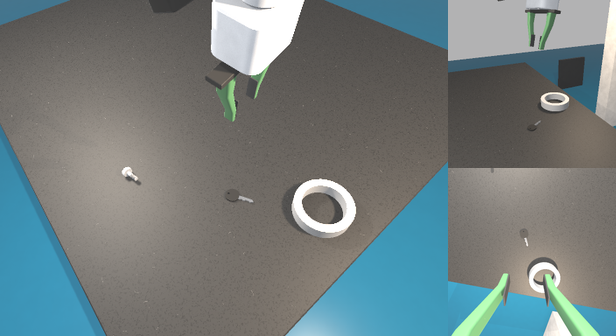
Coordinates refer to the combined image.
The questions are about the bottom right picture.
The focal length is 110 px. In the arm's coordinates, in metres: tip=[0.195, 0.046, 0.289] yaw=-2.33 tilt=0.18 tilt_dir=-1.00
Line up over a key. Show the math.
Key: at (524, 235)
Spot straight below the gripper: (523, 240)
Error right in the image ≈ 0.002 m
Error up in the image ≈ 0.016 m
Image right, in the arm's axes = (cos(yaw), sin(yaw)) = (cos(-2.33), sin(-2.33)) = (-0.688, -0.725)
Image up, in the arm's axes = (-sin(yaw), cos(yaw)) = (0.725, -0.688)
Move = error right * image right + error up * image up = 0.002 * (-0.688, -0.725) + 0.016 * (0.725, -0.688) = (0.010, -0.012) m
New position = tip + move = (0.195, 0.046) + (0.010, -0.012) = (0.205, 0.034) m
Distance to move = sqrt(0.010^2 + (-0.012)^2) = 0.016 m
Lined up to begin with (within 0.02 m)? 0.016 < 0.02, so yes
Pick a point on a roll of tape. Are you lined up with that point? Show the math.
Roll of tape: at (539, 268)
Spot straight below the gripper: (523, 240)
Error right in the image ≈ 0.049 m
Error up in the image ≈ -0.085 m
Image right, in the arm's axes = (cos(yaw), sin(yaw)) = (cos(-2.33), sin(-2.33)) = (-0.688, -0.725)
Image up, in the arm's axes = (-sin(yaw), cos(yaw)) = (0.725, -0.688)
Move = error right * image right + error up * image up = 0.049 * (-0.688, -0.725) + (-0.085) * (0.725, -0.688) = (-0.095, 0.023) m
New position = tip + move = (0.195, 0.046) + (-0.095, 0.023) = (0.100, 0.069) m
Distance to move = sqrt((-0.095)^2 + 0.023^2) = 0.098 m
Lined up (within 0.02 m)? 0.098 >= 0.02, so no
